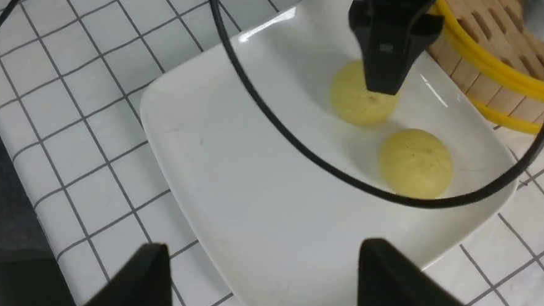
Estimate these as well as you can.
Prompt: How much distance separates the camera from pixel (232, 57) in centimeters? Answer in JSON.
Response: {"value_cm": 48}

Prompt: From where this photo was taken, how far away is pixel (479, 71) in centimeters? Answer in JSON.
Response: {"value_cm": 43}

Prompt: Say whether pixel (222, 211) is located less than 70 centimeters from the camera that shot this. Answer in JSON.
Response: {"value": true}

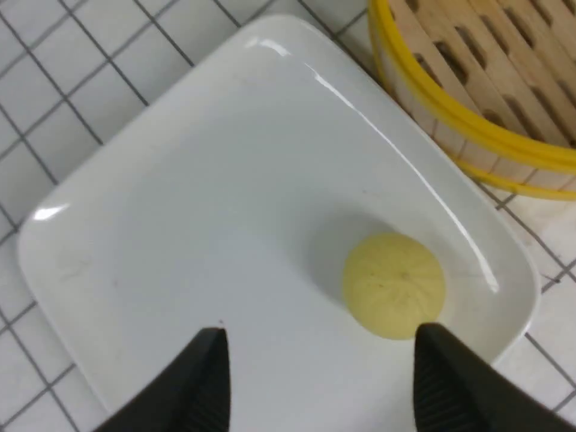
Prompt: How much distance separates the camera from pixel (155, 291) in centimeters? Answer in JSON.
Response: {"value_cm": 34}

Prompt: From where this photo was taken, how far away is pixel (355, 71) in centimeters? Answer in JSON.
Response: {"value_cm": 32}

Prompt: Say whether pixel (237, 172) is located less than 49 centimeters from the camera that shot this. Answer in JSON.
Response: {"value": true}

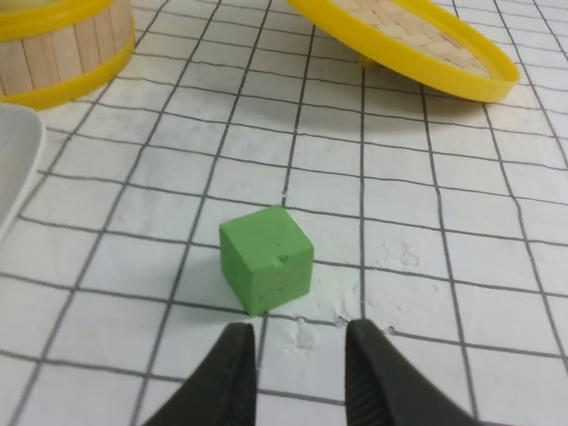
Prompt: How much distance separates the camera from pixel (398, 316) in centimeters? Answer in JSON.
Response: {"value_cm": 27}

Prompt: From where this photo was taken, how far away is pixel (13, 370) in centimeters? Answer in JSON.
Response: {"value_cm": 23}

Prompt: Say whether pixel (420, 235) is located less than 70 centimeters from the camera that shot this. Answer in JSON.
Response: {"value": true}

